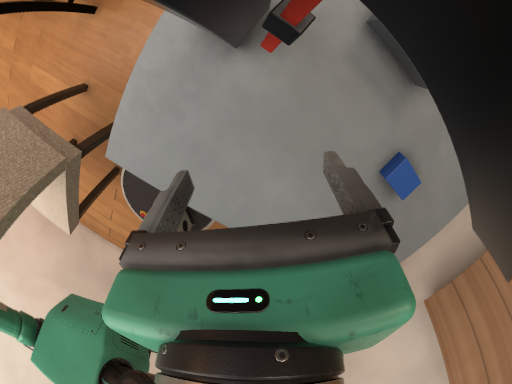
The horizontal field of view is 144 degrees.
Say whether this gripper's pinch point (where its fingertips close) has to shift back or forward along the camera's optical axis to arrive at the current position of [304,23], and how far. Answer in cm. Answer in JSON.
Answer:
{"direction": "back", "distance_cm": 4.2}

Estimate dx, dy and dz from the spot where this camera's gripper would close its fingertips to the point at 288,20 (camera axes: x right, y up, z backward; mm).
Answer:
(26, 115, 47)

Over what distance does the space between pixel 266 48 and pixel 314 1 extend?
0.110 metres

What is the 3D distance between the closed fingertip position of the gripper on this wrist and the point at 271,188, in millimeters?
219

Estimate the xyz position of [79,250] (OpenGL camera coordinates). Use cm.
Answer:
(-169.0, -56.0, -138.0)

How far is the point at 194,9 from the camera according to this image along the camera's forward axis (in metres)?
0.061

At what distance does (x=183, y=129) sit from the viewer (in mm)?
313

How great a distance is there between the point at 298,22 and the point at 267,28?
3.7cm

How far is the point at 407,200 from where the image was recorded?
396mm

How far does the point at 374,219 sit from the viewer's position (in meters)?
0.071

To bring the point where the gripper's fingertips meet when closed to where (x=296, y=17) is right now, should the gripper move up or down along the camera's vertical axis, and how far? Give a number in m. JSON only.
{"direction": "up", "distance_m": 0.111}

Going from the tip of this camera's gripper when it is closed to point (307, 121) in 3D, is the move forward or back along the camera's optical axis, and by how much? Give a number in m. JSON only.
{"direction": "forward", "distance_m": 0.141}

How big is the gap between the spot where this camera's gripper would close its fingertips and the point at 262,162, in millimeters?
189

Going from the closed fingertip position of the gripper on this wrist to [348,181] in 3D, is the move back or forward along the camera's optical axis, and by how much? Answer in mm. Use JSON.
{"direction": "back", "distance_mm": 49}

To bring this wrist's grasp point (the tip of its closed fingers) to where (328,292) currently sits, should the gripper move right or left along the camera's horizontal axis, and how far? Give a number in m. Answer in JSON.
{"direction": "right", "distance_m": 0.021}

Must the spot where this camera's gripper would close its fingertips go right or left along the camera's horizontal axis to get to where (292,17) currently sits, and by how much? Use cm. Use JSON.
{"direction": "right", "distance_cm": 2.8}

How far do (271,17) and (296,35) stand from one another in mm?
25

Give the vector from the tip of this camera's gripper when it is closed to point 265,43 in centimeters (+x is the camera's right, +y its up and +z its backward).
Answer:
(1.0, 13.7, -1.0)

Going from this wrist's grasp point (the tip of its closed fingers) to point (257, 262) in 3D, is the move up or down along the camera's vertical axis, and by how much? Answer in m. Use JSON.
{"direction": "down", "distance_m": 0.041}

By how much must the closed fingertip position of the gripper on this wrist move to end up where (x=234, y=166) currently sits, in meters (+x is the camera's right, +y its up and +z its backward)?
(-0.037, 0.027, -0.190)
